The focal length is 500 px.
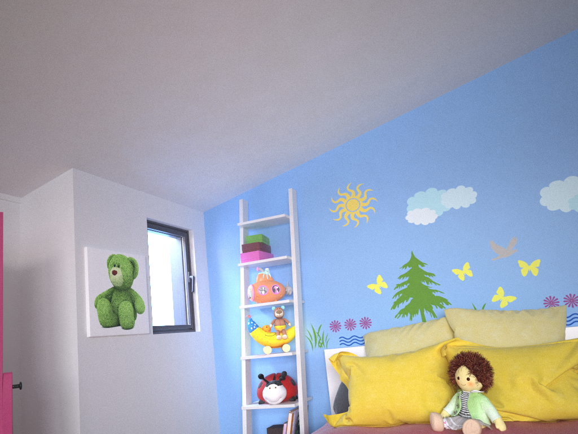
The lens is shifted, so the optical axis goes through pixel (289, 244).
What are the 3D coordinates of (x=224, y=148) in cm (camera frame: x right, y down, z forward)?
(-36, -54, 281)

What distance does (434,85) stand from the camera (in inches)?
114

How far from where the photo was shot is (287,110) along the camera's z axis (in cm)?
263

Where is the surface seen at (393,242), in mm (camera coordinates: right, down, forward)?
(635, -11, 3046)

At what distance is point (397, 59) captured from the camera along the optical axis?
2507 millimetres

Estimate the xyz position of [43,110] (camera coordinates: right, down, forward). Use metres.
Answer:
(-0.99, -0.54, 2.02)

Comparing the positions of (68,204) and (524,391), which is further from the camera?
(68,204)

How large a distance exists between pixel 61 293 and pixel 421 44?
213 cm

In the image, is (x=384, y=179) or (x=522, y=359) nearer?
(x=522, y=359)

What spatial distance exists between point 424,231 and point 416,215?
0.35 feet

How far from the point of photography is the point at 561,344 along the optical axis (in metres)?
2.14

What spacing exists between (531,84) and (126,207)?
2.41m

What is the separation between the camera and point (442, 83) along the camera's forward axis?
9.55 ft

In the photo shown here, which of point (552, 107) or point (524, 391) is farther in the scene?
point (552, 107)

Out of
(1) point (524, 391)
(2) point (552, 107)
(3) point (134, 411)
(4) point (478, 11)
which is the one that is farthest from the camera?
(2) point (552, 107)

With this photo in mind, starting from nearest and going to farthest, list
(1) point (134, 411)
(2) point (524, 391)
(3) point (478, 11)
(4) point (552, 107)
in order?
1. (2) point (524, 391)
2. (3) point (478, 11)
3. (1) point (134, 411)
4. (4) point (552, 107)

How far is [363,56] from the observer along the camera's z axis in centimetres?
238

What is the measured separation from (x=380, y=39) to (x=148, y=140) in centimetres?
121

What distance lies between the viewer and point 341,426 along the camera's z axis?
2.39m

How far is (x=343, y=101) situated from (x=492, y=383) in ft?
5.28

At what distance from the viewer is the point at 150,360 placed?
9.18ft

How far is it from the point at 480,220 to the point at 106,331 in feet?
6.96

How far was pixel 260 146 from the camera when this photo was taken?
2920 mm
